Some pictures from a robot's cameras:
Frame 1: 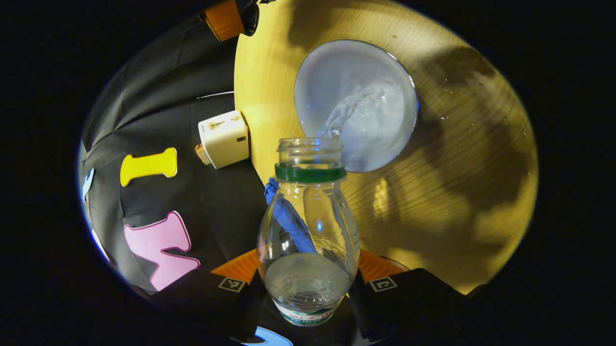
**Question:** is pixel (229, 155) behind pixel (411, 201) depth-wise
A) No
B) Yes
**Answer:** B

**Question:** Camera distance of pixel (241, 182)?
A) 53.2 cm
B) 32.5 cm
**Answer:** A

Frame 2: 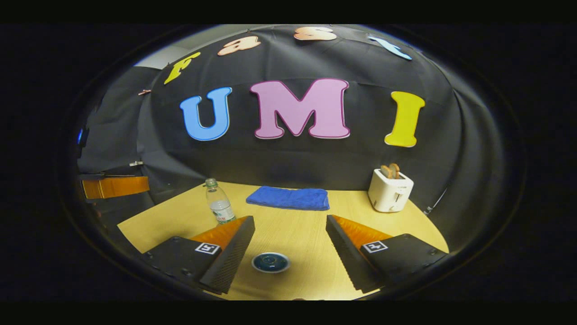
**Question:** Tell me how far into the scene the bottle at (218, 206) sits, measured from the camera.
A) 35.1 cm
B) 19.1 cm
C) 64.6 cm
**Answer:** A

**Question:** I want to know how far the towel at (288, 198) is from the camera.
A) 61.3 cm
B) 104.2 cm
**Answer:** A

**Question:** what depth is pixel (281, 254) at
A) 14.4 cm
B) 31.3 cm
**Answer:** B

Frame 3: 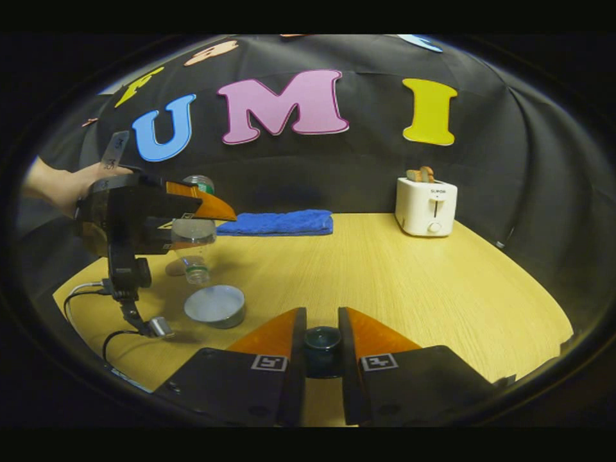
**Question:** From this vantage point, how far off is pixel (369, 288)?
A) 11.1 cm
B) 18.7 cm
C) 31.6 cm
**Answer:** C

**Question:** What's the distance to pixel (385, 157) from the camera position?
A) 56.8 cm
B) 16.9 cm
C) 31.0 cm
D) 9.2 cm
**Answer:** A

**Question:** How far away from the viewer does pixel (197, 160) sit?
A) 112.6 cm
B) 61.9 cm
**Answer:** B

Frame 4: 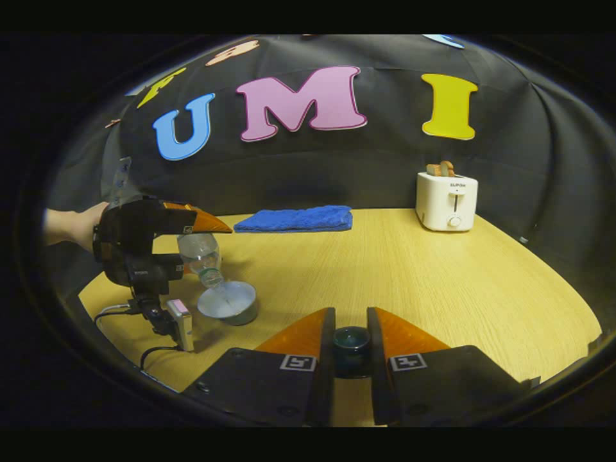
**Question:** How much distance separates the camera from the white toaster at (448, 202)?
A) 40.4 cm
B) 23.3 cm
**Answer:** A

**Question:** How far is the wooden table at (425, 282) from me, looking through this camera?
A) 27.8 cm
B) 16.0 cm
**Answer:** A

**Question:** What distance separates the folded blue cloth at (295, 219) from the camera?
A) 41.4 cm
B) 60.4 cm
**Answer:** B

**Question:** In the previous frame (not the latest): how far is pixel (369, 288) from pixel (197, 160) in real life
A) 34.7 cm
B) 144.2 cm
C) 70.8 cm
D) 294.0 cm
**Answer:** C

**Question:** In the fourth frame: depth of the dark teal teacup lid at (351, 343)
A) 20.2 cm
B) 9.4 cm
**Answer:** B

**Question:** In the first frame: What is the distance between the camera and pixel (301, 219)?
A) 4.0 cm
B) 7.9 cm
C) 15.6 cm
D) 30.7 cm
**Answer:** B

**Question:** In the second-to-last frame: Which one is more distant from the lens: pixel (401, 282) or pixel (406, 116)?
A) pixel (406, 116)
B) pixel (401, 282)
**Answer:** A

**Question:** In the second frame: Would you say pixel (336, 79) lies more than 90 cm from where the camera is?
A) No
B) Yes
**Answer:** A

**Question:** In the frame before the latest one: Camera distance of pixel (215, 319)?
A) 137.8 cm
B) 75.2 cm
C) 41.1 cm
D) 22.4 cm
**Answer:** D

